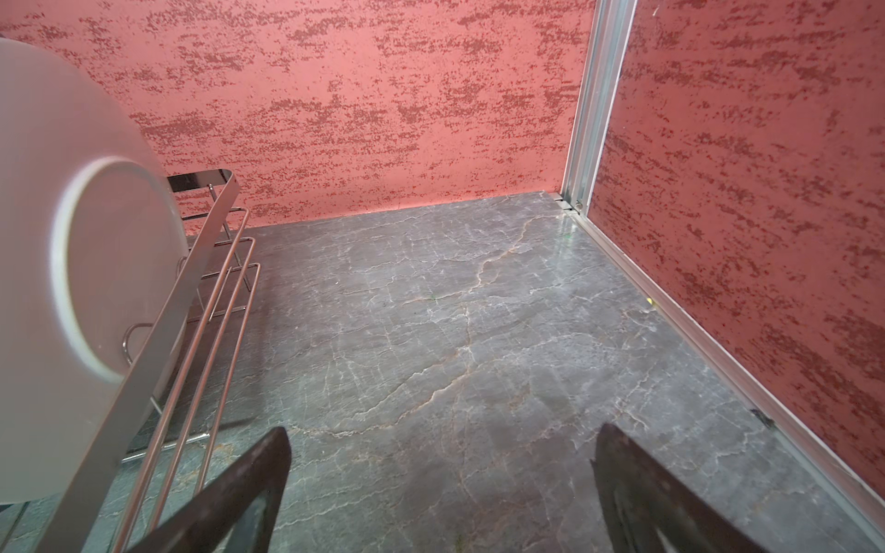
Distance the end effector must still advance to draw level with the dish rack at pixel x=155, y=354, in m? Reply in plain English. The fingertips would draw level with the dish rack at pixel x=155, y=354 after a forward move of 0.055 meters.
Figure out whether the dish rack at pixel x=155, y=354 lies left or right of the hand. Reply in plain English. Measured against the claw, the dish rack at pixel x=155, y=354 lies left.
